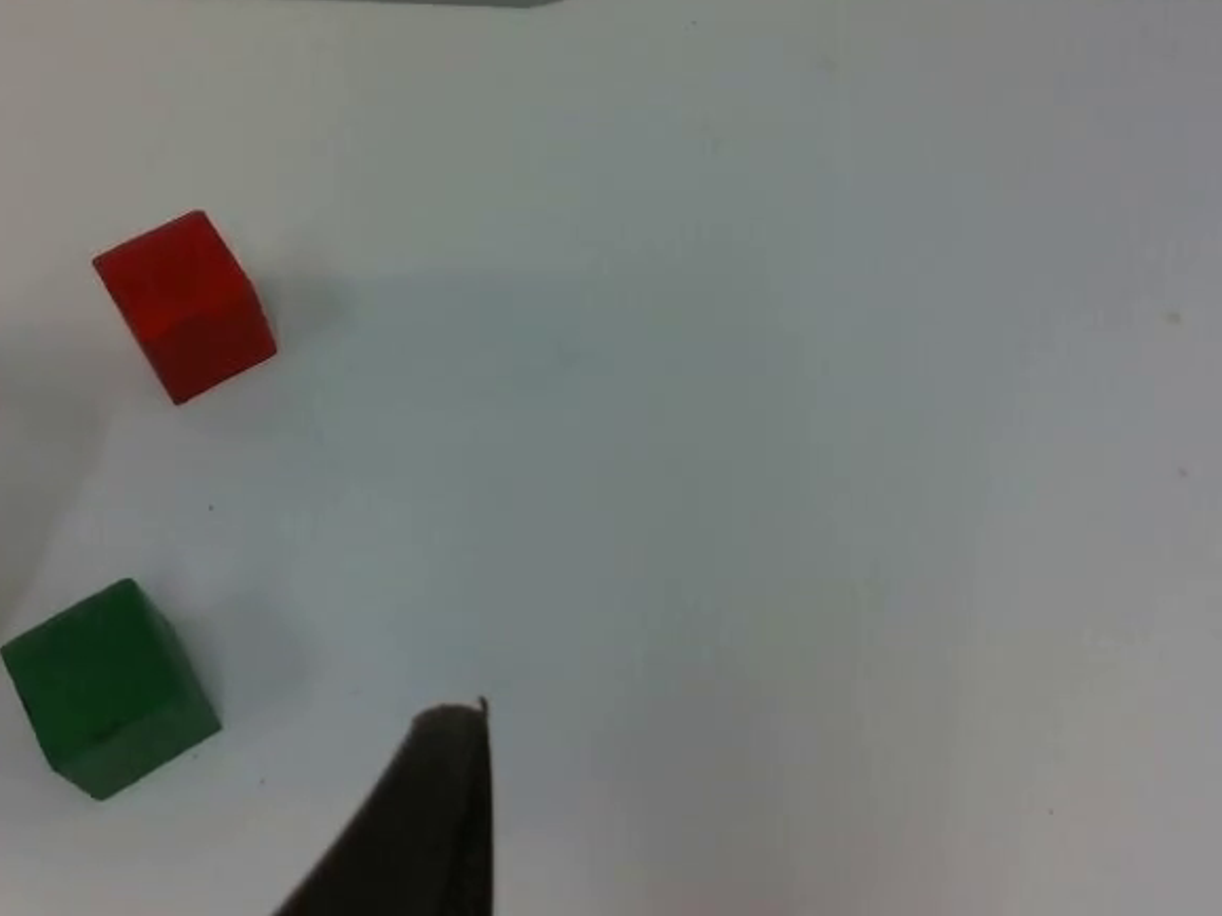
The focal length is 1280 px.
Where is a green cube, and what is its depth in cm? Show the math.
Pixel: (108, 687)
Opposite edges: (64, 610), (153, 771)
Span in pixels = sqrt((153 - 64)^2 + (771 - 610)^2) = 184 px
Real span ≈ 6.7 cm
Distance = focal length * real span / span in pixels = 1280 * 6.7 / 184 = 46.6 cm
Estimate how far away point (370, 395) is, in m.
0.542
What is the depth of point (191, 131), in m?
0.614
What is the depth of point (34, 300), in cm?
56.9
